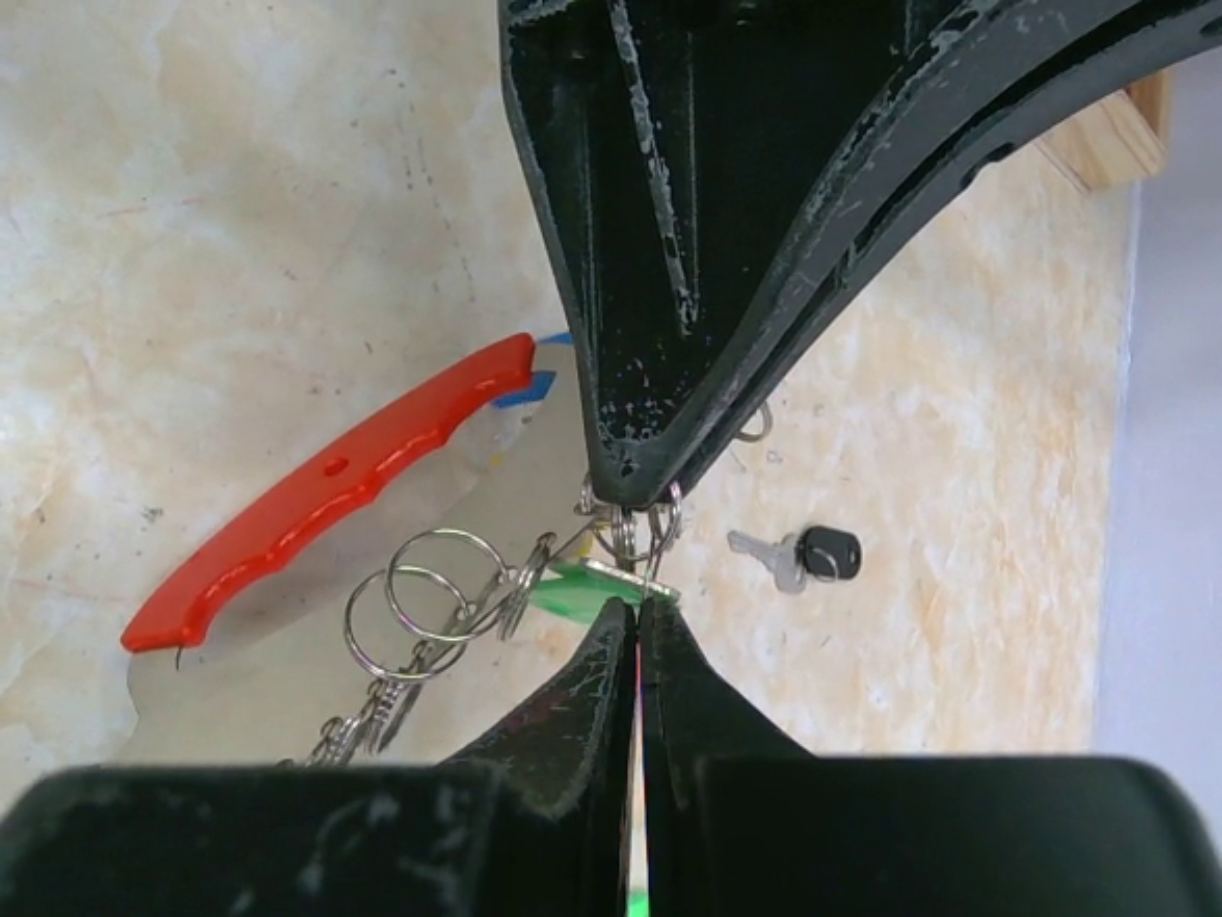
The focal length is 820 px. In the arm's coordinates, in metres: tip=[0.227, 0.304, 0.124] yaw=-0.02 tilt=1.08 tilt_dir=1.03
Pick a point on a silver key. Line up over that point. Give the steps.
Silver key: at (778, 556)
Spot straight below the gripper: (371, 574)
Error right in the picture ≈ 0.179 m
Error up in the picture ≈ -0.001 m
Picture right, in the arm's axes = (cos(yaw), sin(yaw)) = (cos(-0.02), sin(-0.02)) = (1.000, -0.020)
Picture up, in the arm's axes = (-sin(yaw), cos(yaw)) = (0.020, 1.000)
Move = error right × picture right + error up × picture up = 0.179 × (1.000, -0.020) + (-0.001) × (0.020, 1.000) = (0.179, -0.005) m
Goal = tip + move = (0.227, 0.304) + (0.179, -0.005) = (0.406, 0.299) m
Distance to move = √(0.179² + (-0.005)²) = 0.179 m
Lined up before moving (within 0.02 m)? 0.179 ≥ 0.02, so no
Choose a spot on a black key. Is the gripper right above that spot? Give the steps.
Black key: at (828, 552)
Spot straight below the gripper: (371, 574)
Error right in the picture ≈ 0.205 m
Error up in the picture ≈ 0.000 m
Picture right, in the arm's axes = (cos(yaw), sin(yaw)) = (cos(-0.02), sin(-0.02)) = (1.000, -0.020)
Picture up, in the arm's axes = (-sin(yaw), cos(yaw)) = (0.020, 1.000)
Move = error right × picture right + error up × picture up = 0.205 × (1.000, -0.020) + 0.000 × (0.020, 1.000) = (0.205, -0.004) m
Goal = tip + move = (0.227, 0.304) + (0.205, -0.004) = (0.432, 0.300) m
Distance to move = √(0.205² + (-0.004)²) = 0.205 m
Lined up (within 0.02 m)? 0.205 ≥ 0.02, so no
